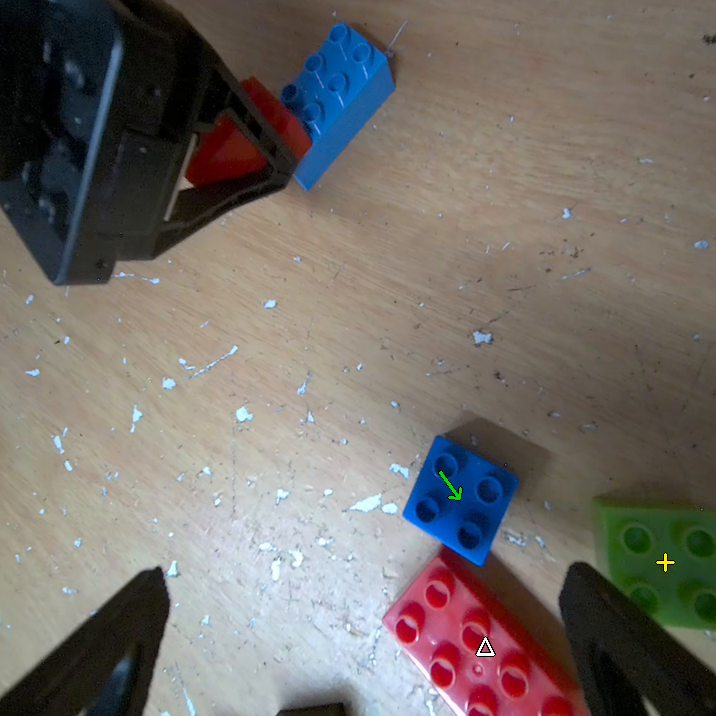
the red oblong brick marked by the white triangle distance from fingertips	7.1 cm
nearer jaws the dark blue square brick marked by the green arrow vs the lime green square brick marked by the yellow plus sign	The dark blue square brick
